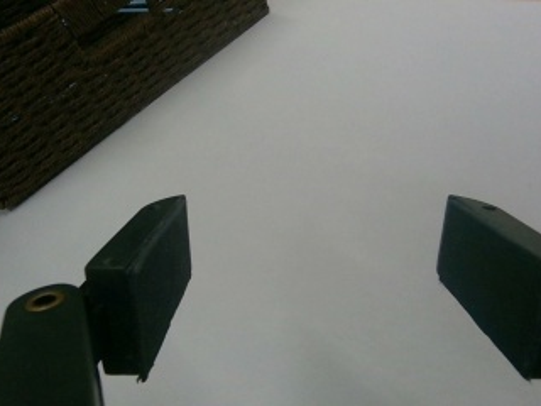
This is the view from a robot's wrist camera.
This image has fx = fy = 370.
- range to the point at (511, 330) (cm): 7.4
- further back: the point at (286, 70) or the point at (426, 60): point at (286, 70)
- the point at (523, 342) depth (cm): 7.1
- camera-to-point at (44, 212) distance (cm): 33.2
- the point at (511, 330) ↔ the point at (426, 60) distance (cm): 28.8
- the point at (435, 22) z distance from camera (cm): 33.8
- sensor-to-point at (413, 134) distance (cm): 25.7
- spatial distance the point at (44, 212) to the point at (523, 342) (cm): 36.3
